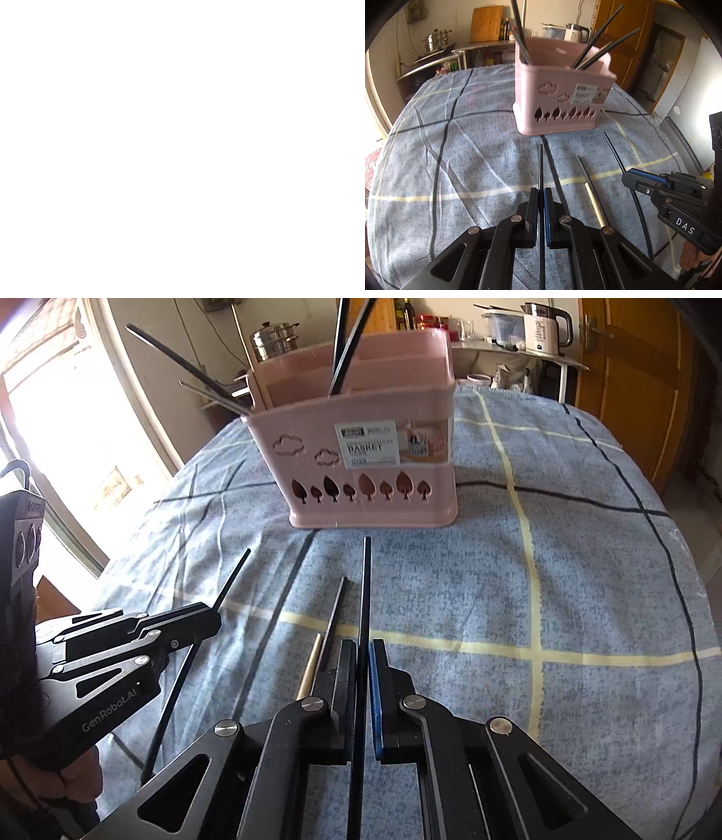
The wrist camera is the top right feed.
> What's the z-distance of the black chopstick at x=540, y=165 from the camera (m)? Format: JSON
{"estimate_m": 0.173}
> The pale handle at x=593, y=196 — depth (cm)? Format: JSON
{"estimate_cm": 16.1}
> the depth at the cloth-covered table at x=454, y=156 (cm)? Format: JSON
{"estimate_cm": 16.8}
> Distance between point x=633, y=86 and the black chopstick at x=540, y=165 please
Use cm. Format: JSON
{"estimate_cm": 341.9}
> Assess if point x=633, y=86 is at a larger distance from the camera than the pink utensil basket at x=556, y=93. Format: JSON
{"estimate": true}
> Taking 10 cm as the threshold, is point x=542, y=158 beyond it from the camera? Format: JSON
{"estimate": true}
